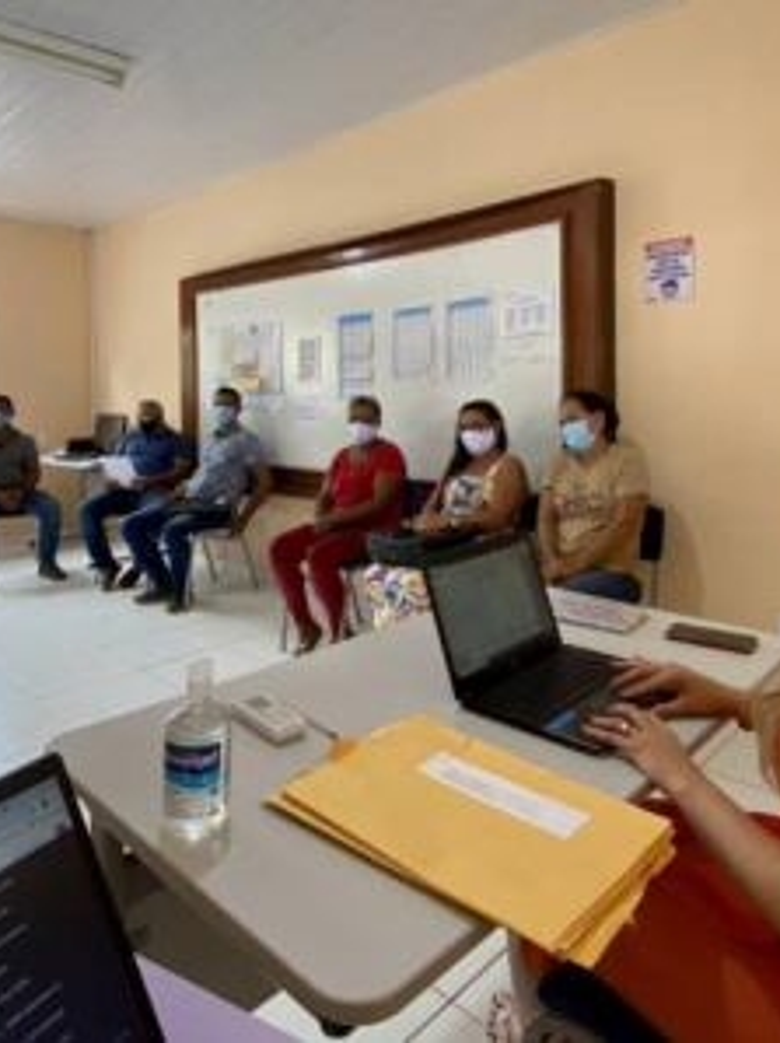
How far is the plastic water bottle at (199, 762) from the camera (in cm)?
107.1
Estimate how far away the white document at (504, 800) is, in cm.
113.3
